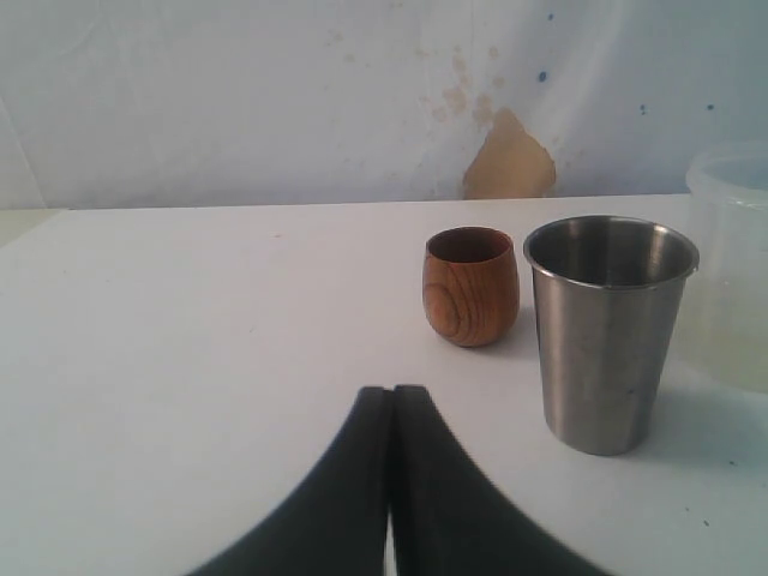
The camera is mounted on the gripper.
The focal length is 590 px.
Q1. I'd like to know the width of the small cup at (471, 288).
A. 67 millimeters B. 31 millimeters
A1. A. 67 millimeters

